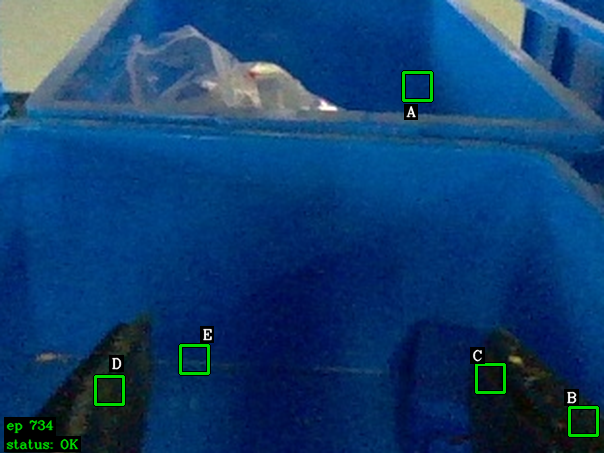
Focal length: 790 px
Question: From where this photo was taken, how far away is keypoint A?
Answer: 87.9 cm from the camera.

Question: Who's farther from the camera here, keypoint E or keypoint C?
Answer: The more distant is keypoint E.

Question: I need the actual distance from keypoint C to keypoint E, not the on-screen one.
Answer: About 41.4 cm, straight-line.

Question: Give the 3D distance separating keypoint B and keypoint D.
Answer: About 5.0 cm apart.

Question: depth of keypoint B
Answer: Roughly 8.3 cm.

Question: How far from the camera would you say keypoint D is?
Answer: Its depth is about 8.6 cm.

